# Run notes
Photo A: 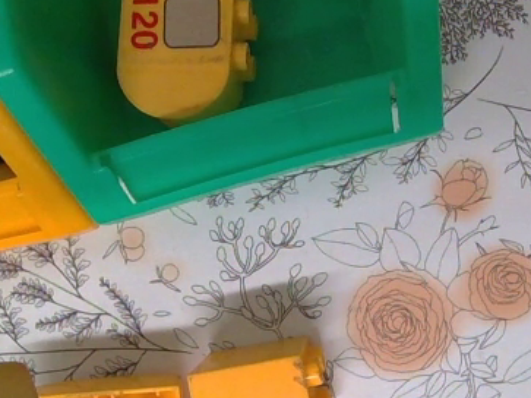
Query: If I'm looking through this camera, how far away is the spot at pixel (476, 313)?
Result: The spot at pixel (476, 313) is at a depth of 0.209 m.
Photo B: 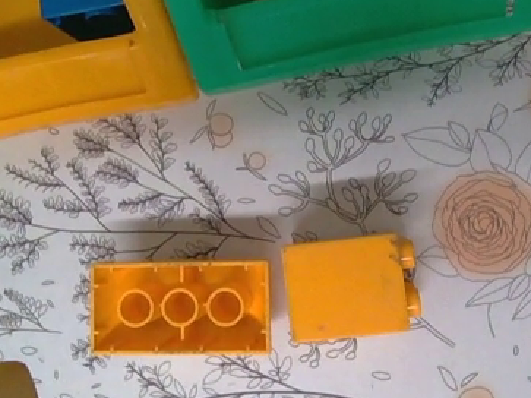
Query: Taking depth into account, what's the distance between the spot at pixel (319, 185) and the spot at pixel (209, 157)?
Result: The spot at pixel (319, 185) and the spot at pixel (209, 157) sit about 0.044 m from each other.
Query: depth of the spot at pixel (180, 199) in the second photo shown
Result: Looking through the camera, the spot at pixel (180, 199) in the second photo shown is about 0.227 m away.
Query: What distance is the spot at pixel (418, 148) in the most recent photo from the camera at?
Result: The camera depth at the spot at pixel (418, 148) in the most recent photo is 0.212 m.
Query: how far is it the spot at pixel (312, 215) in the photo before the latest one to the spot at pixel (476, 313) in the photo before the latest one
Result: The direct distance between the spot at pixel (312, 215) in the photo before the latest one and the spot at pixel (476, 313) in the photo before the latest one works out to 0.071 m.
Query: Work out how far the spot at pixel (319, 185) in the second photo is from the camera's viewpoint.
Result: In camera coordinates, the spot at pixel (319, 185) in the second photo has a depth of 0.218 m.
